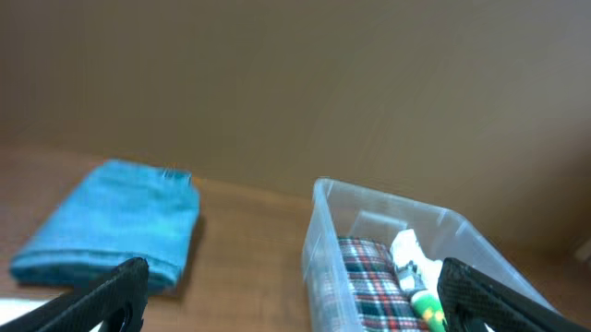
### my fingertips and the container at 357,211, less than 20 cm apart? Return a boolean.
False

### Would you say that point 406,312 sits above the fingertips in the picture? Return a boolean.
False.

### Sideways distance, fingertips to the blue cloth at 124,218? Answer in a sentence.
Measured sideways from the fingers, the position of the blue cloth at 124,218 is 23.9 cm to the left.

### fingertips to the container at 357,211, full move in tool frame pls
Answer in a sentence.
Shift 10.4 cm to the right, 22.0 cm down and 35.3 cm forward.

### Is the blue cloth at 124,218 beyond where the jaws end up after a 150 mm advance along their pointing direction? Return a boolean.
True

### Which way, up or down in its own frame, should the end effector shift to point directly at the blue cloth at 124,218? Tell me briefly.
Move down.

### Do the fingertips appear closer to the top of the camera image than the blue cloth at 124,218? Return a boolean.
False.

